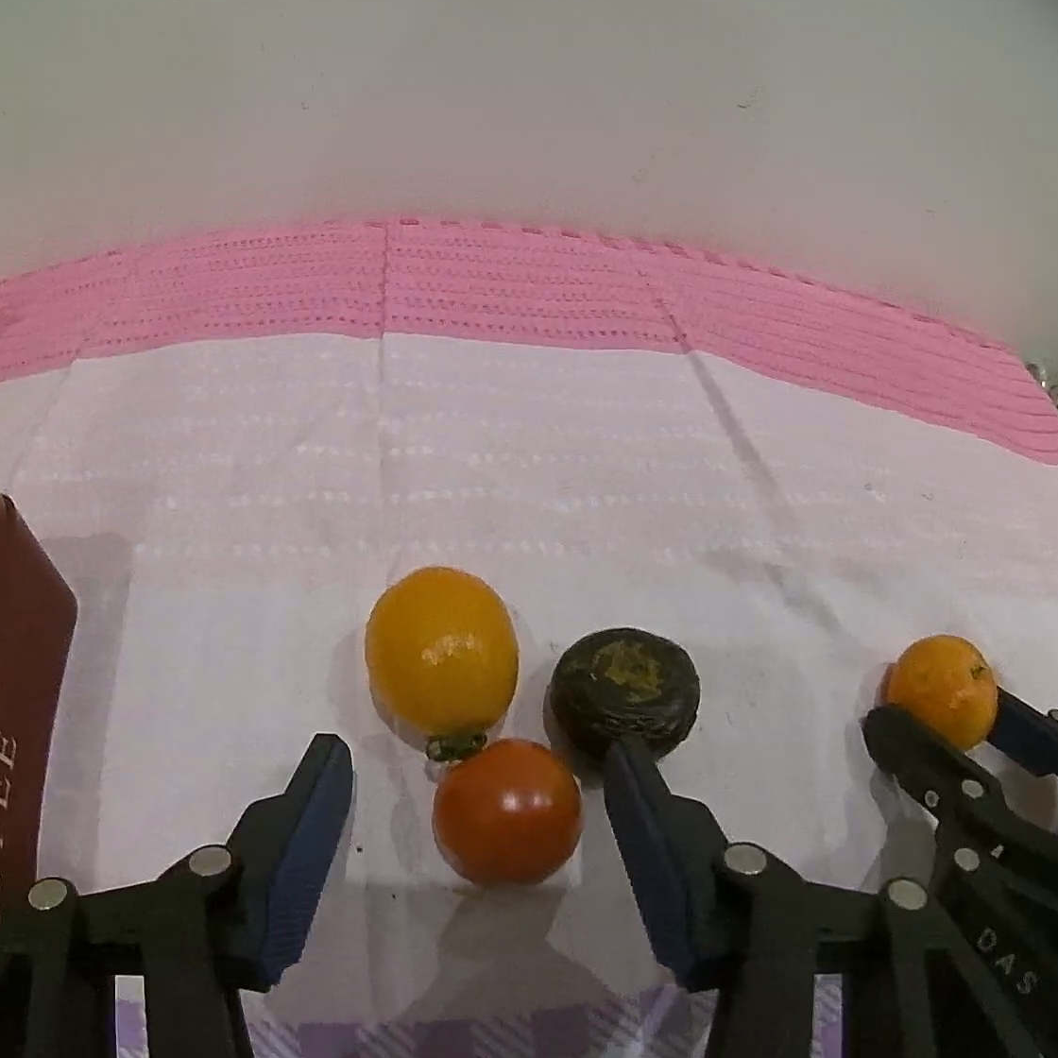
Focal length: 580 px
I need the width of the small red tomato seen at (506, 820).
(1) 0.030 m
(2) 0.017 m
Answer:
1
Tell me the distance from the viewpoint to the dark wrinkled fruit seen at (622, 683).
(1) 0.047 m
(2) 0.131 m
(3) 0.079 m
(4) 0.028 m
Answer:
2
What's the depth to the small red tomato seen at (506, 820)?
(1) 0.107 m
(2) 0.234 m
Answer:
1
